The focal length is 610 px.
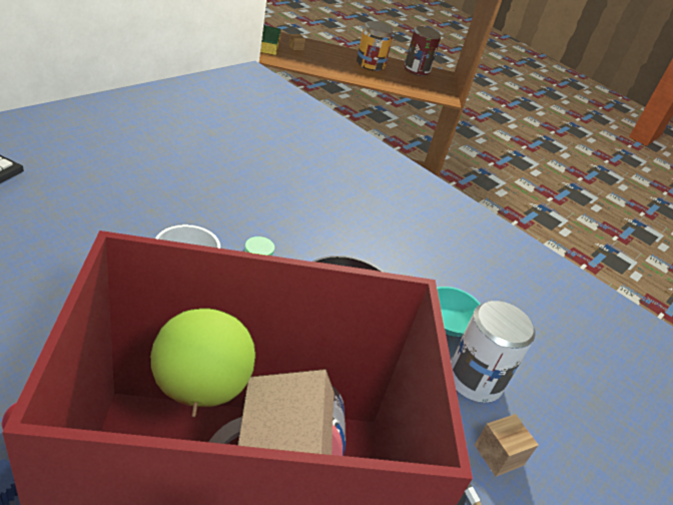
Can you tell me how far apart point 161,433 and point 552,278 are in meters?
0.64

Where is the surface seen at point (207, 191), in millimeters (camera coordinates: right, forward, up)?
(-203, 973, 96)

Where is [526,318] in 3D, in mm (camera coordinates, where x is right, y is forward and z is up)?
(224, 720, -78)

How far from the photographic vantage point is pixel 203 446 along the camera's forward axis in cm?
39.4

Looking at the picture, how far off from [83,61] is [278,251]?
1.730 ft

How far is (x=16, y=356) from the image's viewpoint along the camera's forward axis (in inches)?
26.63

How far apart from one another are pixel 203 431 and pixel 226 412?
0.110ft

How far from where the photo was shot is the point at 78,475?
1.335 feet

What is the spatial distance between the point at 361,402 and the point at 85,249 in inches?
16.69

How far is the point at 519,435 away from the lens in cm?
67.2

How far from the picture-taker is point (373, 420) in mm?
694

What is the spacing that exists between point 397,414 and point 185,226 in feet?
1.19

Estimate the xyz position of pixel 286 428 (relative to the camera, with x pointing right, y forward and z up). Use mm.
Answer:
(-37, 458, -131)

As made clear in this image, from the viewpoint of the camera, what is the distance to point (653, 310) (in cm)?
206.6

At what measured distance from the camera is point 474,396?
0.74 meters

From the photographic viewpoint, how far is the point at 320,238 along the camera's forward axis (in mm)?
938

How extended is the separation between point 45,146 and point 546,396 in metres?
0.83

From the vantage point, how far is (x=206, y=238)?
787 millimetres
